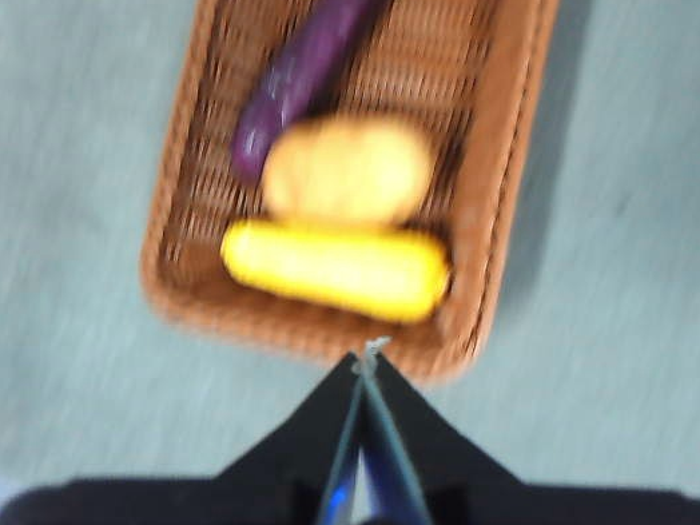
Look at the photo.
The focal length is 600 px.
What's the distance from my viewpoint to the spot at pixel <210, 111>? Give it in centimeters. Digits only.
35

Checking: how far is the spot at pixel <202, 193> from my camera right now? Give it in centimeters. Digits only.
36

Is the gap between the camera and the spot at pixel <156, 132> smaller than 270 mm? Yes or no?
No

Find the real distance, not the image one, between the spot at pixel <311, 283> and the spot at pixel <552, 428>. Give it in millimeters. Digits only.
161

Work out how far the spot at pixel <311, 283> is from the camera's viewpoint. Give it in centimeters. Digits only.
33

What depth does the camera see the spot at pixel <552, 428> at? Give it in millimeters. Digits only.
345

